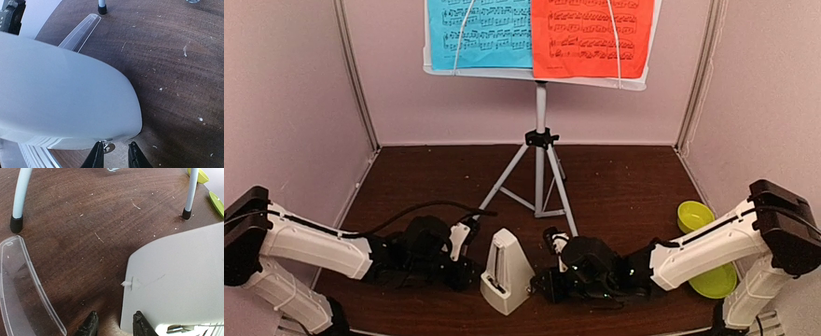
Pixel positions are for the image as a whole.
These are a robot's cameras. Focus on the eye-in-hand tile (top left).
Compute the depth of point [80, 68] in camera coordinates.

9.0 cm

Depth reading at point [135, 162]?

6.3 cm

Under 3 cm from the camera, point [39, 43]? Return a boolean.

False

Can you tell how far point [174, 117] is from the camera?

11.9 cm

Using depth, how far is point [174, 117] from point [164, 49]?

8.9 cm

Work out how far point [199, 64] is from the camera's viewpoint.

12.0 cm

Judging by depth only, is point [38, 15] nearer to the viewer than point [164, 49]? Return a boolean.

False

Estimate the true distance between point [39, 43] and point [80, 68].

3.9 cm

